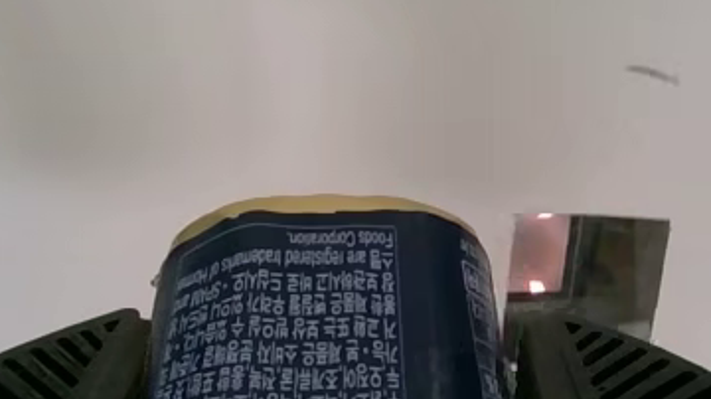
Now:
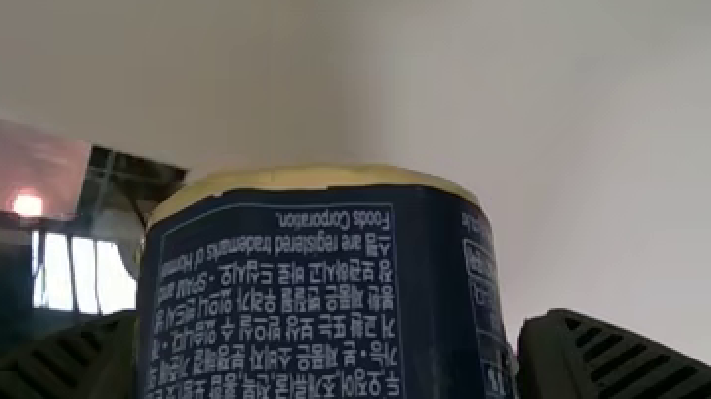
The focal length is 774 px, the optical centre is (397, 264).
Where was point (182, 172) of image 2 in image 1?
[668, 222]
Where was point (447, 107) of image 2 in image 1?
out of view
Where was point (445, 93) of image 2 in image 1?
out of view
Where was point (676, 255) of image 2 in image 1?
out of view
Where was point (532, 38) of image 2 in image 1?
out of view
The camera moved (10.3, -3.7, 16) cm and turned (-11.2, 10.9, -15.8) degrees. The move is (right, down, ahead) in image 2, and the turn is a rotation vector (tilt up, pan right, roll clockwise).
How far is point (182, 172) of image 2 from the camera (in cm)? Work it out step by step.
Match in image 1: (668, 222)
Lens distortion: small
Corrected for the turn = (668, 222) rotated by (11.2, -10.9, 15.8) degrees = (538, 129)
Shift in x = 538 - 182 = 356 px
Pixels from centre = 538 - 397 = 141 px
Depth = (focal length * move right - pixels from centre * move ahead) / shift = (774 * 10.3 - 141 * 16) / 356 = (7972.2 - 2256) / 356 = 5716.2 / 356 = 16.1 cm
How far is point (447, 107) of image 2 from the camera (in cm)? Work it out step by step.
Match in image 1: out of view, so can't triangulate
Estimated depth ≈ 17.6 cm
